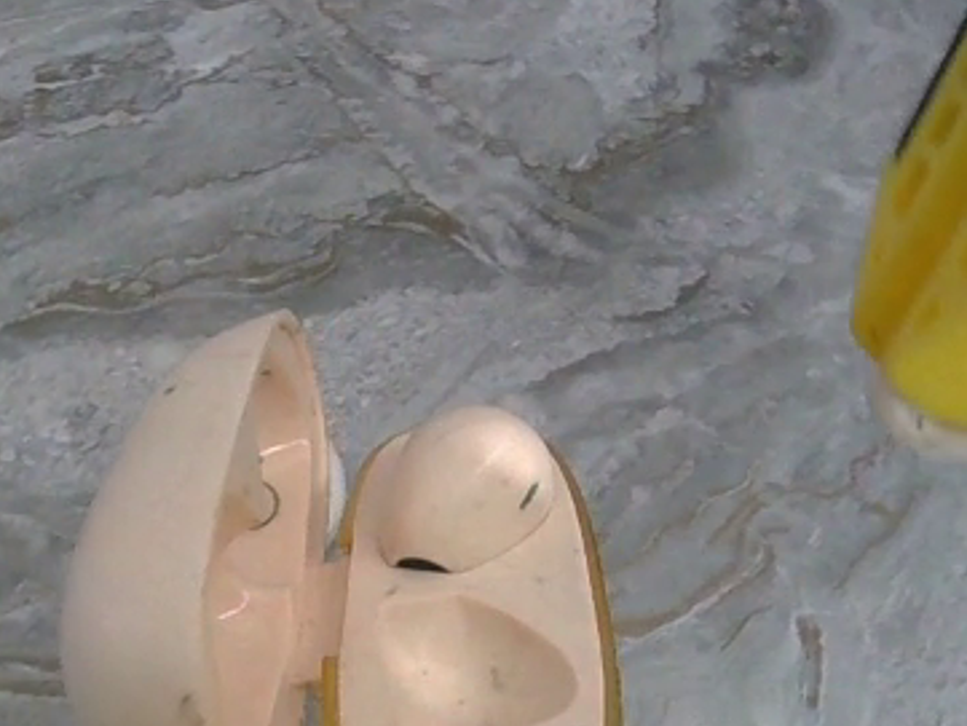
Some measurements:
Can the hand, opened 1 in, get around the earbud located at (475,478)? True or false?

True.

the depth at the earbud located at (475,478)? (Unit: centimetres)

The depth is 8.4 cm.

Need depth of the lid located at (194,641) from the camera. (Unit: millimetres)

Somewhere near 66 mm.

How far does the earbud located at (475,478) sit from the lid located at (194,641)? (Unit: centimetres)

About 2.7 cm apart.

